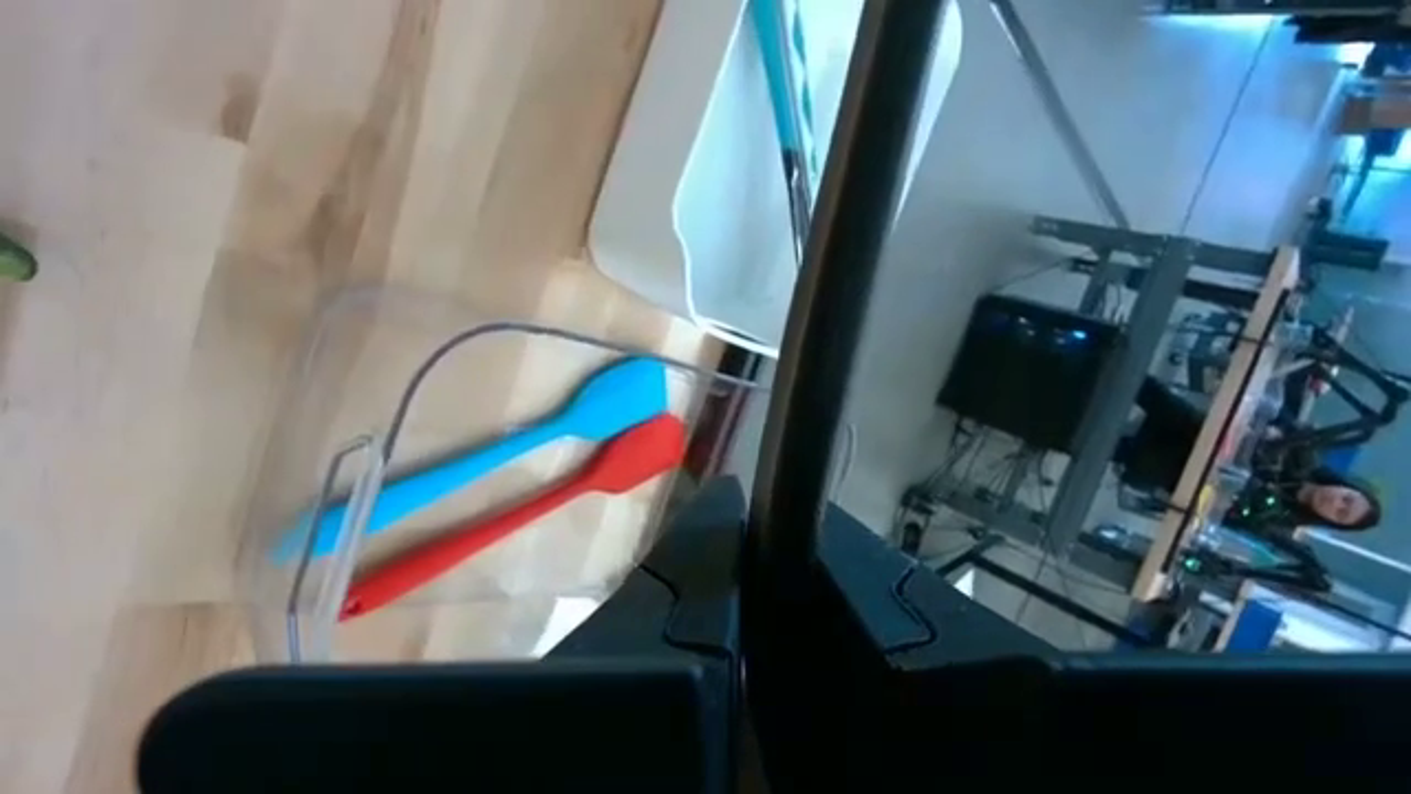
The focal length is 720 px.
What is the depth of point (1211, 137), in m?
3.99
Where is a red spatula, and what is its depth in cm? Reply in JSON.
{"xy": [640, 453], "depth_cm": 41.1}
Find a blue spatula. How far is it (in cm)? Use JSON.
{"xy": [620, 398], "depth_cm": 38.6}
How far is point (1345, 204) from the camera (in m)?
4.39
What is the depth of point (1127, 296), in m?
2.77
